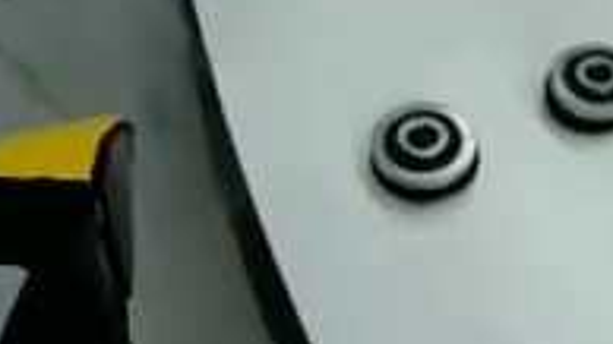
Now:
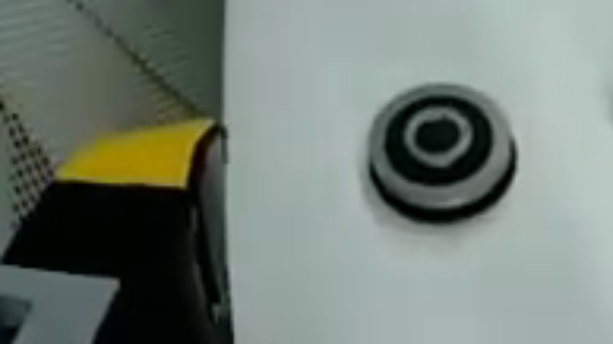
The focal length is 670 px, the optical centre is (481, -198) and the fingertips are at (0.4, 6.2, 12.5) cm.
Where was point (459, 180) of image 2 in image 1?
[443, 166]
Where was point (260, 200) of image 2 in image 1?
[285, 205]
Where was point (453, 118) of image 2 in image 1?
[431, 124]
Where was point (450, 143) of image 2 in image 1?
[432, 141]
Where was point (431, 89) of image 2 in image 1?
[411, 106]
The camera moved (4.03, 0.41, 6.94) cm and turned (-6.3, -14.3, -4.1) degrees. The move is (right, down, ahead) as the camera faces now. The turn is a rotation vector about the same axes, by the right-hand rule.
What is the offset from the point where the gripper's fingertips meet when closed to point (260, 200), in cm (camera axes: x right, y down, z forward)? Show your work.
In image 1: (285, 205)
Lens distortion: significant, but it mostly cancels in the depth
Without the rotation = (285, 205) rotated by (6.3, 14.3, 4.1) degrees = (440, 88)
Shift in x = 440 - 260 = 180 px
Pixels from centre = 440 - 481 = -41 px
Depth = (focal length * move right - pixels from centre * move ahead) / shift = (670 * 4.03 - (-41) * 6.94) / 180 = (2700.1 - (-284.54)) / 180 = 2984.64 / 180 = 16.6 cm
Right of the camera ~ -6.6 cm
Down from the camera ~ 11.8 cm
From the fingertips = (right, down, depth) - fingertips = (-6.6, 11.8, 16.6) - (0.4, 6.2, 12.5) = (-7.0, 5.6, 4.1) cm
Would closing now pinch that exact spot? no
